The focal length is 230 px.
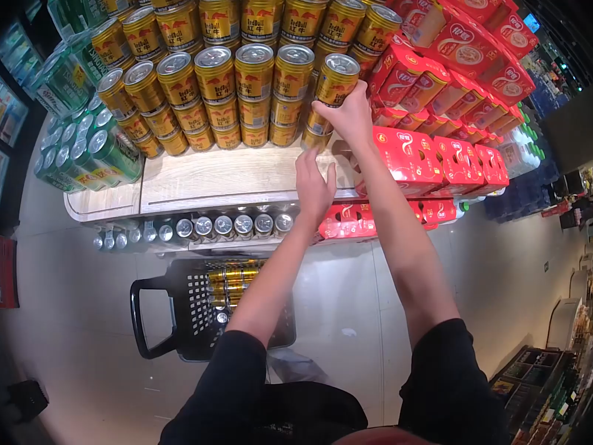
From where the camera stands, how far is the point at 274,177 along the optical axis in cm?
52.4

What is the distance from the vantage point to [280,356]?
0.959 m

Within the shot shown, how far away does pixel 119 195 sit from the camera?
0.456 m

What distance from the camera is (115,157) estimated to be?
0.355 metres

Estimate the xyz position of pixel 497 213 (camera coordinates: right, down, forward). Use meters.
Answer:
(2.133, -0.103, 1.732)

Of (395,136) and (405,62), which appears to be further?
(395,136)

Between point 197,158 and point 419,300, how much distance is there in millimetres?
536

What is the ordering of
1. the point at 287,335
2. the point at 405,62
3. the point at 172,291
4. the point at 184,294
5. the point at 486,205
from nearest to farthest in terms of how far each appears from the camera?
the point at 405,62 < the point at 172,291 < the point at 184,294 < the point at 287,335 < the point at 486,205

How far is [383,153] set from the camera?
43.5 cm

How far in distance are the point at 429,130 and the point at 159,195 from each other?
70.4cm

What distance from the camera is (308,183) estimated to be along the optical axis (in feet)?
1.453

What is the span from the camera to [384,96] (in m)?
0.389

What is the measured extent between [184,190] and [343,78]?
40.8 cm

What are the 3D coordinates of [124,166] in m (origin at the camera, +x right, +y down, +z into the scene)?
(-0.386, -0.126, 0.394)

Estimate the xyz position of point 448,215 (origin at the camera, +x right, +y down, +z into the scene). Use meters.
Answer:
(0.623, -0.032, 0.786)

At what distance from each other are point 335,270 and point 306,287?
211 millimetres

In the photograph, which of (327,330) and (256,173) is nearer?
(256,173)

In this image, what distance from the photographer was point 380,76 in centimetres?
36.2

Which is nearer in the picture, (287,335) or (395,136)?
(395,136)

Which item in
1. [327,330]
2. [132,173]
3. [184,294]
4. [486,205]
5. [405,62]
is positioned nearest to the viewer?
[405,62]

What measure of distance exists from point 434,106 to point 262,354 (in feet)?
2.018

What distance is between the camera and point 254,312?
1.125 feet

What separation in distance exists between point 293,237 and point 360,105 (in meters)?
0.270
